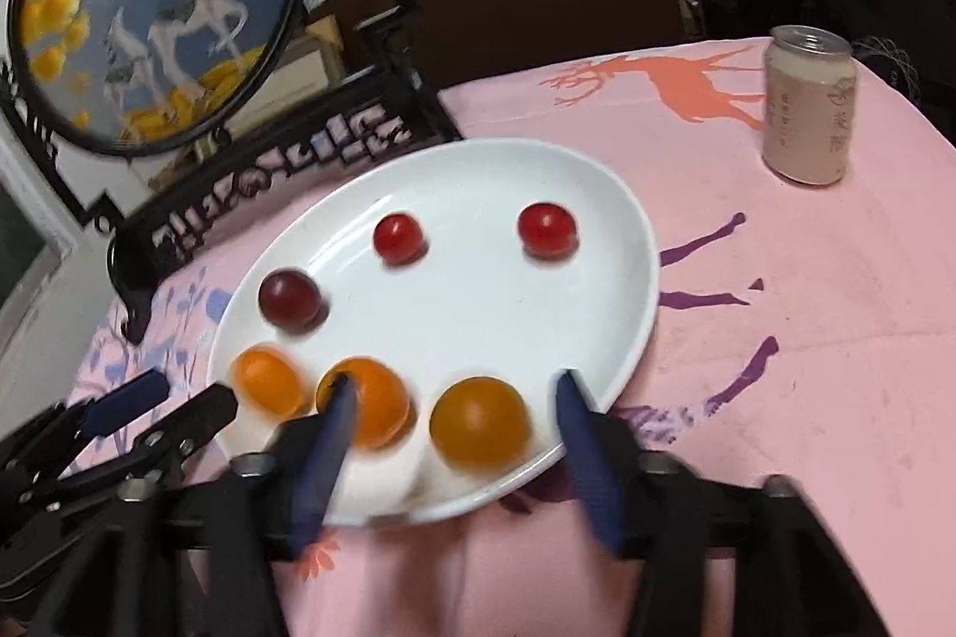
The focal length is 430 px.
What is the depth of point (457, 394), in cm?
15.1
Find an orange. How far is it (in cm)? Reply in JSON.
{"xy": [263, 375], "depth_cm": 19.7}
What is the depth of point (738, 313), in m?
0.171
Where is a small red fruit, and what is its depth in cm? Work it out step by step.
Position in the image: (549, 232)
Edges: (518, 231), (576, 231)
Apparent span = 576 − 518 = 58 px
True span ≈ 3.1 cm
Distance = focal length × true span / apparent span = 430 × 3.1 / 58 = 23.0 cm
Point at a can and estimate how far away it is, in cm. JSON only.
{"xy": [807, 130], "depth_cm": 18.1}
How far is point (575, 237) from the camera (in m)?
0.221
